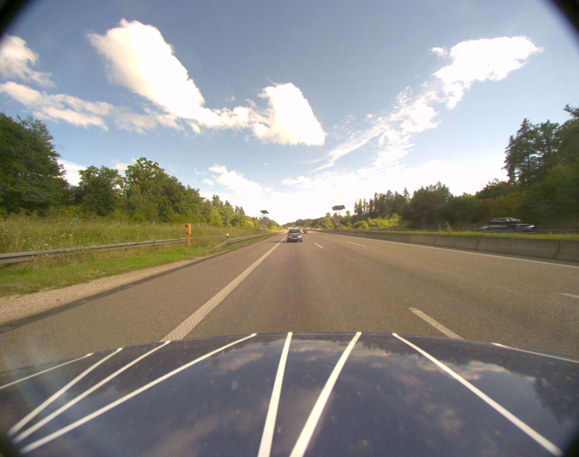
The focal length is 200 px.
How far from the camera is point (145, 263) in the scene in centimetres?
938

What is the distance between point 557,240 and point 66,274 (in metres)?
18.6

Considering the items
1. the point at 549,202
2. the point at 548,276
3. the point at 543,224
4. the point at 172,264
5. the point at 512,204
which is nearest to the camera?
the point at 548,276

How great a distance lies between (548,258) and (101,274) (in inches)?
683

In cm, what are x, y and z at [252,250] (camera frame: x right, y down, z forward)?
(-312, 159, 1664)

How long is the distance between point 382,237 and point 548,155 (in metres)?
81.2

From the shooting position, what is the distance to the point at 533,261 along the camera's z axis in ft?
27.9

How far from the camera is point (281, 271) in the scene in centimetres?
805

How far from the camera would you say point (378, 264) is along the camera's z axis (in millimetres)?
8918

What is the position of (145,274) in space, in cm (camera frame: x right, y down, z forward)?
(-567, 172, 793)

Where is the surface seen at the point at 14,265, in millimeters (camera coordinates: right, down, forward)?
(-8750, 1100, 6444)

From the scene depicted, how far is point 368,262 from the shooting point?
955 cm

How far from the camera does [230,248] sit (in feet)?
55.5

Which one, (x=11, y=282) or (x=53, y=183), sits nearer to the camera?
(x=11, y=282)

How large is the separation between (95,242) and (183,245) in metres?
5.27

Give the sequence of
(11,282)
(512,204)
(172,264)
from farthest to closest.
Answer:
(512,204)
(172,264)
(11,282)

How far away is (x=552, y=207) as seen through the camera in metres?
27.4

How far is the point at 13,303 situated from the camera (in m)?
4.80

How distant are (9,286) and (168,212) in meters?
64.4

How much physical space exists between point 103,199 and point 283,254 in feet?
150

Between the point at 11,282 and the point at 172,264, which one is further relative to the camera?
the point at 172,264

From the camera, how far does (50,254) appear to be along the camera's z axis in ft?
23.3
